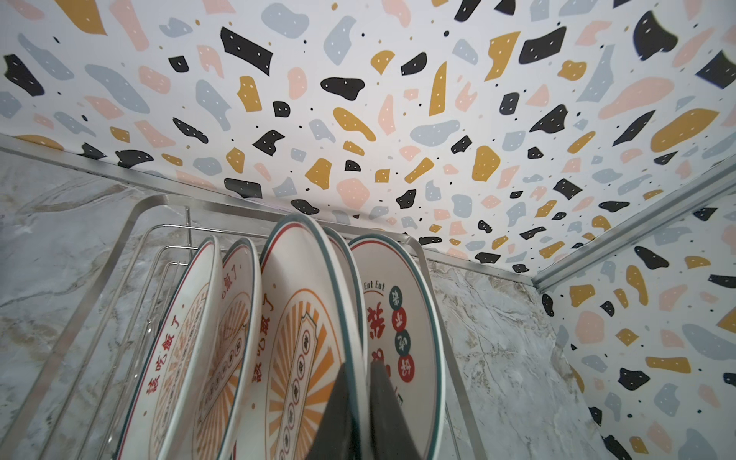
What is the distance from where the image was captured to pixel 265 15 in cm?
26.1

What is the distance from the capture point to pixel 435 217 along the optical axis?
1.564 ft

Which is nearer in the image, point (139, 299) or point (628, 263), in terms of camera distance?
point (139, 299)

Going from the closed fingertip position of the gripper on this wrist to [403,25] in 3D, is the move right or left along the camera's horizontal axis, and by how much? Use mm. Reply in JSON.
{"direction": "right", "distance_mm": 44}

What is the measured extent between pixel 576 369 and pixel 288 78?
28.17 inches

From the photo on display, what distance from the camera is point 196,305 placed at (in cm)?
22.7

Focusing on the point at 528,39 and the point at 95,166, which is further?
the point at 95,166

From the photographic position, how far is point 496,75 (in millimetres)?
304

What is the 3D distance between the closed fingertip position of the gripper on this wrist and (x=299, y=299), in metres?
0.072

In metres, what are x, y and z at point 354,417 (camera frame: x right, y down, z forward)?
(-0.002, 0.047, 0.069)

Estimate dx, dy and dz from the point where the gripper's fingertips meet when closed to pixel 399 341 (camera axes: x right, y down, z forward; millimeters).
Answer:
(30, 33, 109)

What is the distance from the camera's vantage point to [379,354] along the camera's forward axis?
22.2cm

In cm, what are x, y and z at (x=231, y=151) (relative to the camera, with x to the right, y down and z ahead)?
(-19.0, -10.4, 37.2)

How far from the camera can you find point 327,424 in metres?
0.065

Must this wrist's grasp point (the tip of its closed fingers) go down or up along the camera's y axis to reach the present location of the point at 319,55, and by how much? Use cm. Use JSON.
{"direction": "up", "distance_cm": 23.1}

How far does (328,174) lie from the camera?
0.405 m

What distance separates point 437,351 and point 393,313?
0.063m

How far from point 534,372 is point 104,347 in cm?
58.8

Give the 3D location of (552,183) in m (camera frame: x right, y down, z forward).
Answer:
(0.312, -0.068, 0.422)

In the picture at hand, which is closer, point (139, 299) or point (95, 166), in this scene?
point (139, 299)

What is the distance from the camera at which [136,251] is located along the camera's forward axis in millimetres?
306

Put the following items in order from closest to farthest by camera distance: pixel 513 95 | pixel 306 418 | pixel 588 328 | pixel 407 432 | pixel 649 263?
1. pixel 407 432
2. pixel 306 418
3. pixel 513 95
4. pixel 649 263
5. pixel 588 328

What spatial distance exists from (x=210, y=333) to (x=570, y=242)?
0.646m

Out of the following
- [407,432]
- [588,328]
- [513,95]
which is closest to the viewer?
[407,432]

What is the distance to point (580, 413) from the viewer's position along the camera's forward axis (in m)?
0.423

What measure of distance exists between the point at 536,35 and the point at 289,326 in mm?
362

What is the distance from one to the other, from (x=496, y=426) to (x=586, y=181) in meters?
0.379
